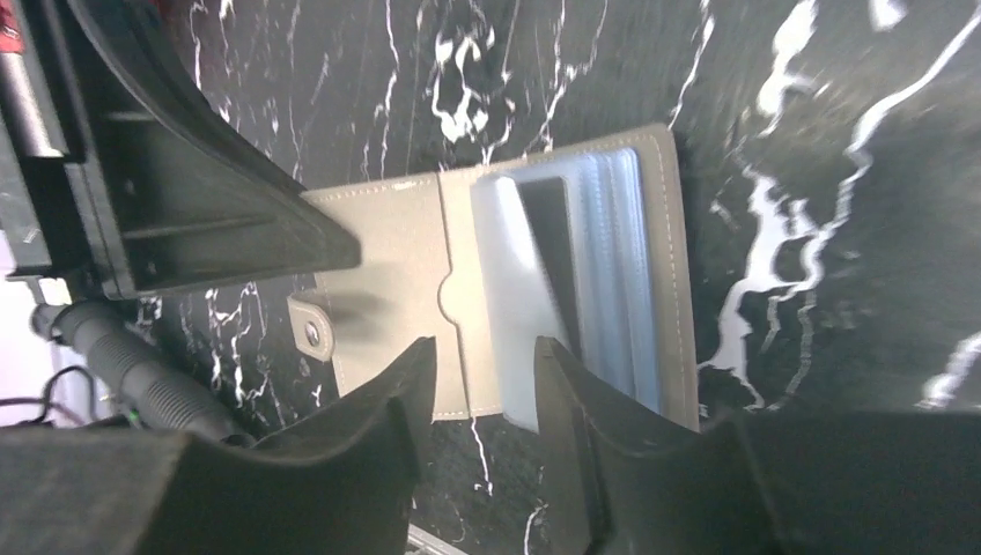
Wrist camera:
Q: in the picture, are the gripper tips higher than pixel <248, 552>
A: Yes.
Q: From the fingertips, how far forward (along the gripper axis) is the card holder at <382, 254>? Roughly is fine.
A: 6 cm ahead.
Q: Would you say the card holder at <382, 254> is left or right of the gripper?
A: The card holder at <382, 254>? left.
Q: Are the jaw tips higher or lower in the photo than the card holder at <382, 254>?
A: The jaw tips are lower in the photo.
